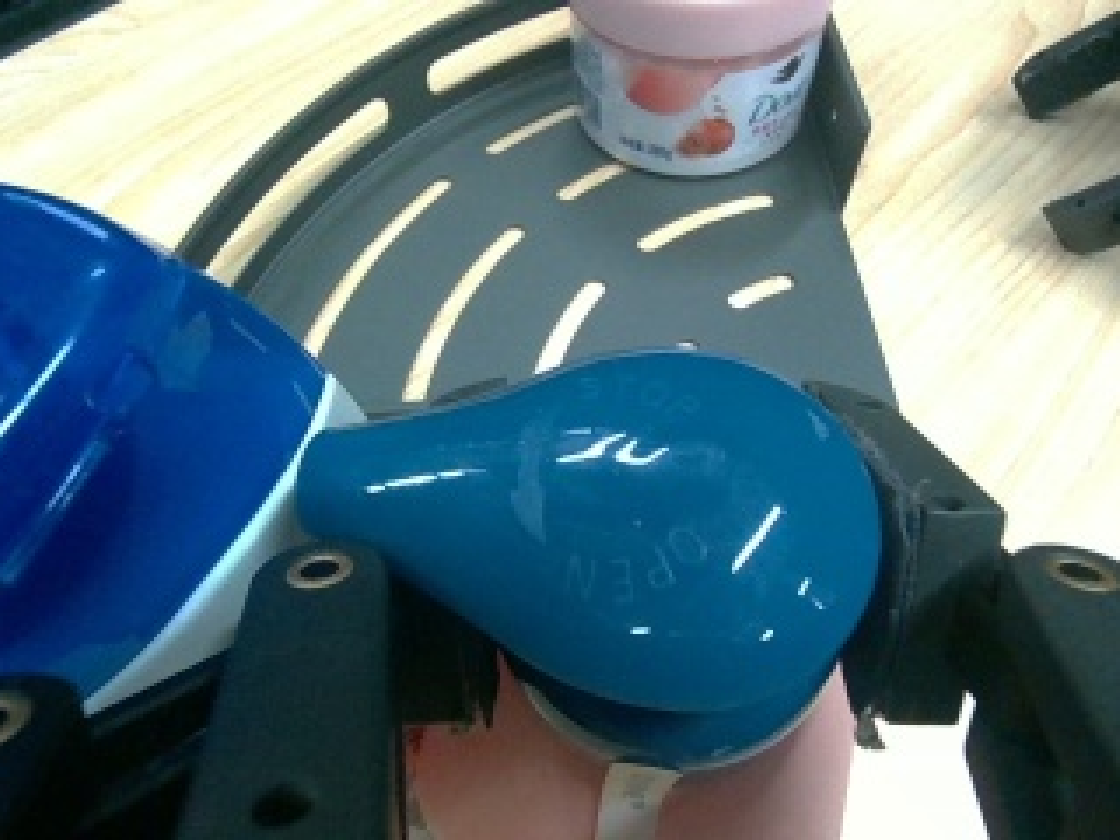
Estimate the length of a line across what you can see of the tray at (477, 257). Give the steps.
Actual size ≈ 21.9 cm
Opposite edges: (207, 211), (844, 198)
Size in the image = √((844 − 207)² + (211 − 198)²) = 637 px
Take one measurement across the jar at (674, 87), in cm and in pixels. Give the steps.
Actual size ≈ 8.4 cm
Opposite edges: (579, 87), (810, 87)
Size in the image = 810 − 579 = 231 px
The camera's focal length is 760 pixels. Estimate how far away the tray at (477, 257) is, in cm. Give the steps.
Depth = focal length × actual size ÷ size in the image = 760 × 21.9 ÷ 637 = 26.1 cm
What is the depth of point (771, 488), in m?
0.075
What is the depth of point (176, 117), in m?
0.326
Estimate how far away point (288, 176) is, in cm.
29.0
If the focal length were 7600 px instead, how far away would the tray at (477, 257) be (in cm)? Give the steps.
Depth = focal length × actual size ÷ size in the image = 7600 × 21.9 ÷ 637 = 261.3 cm
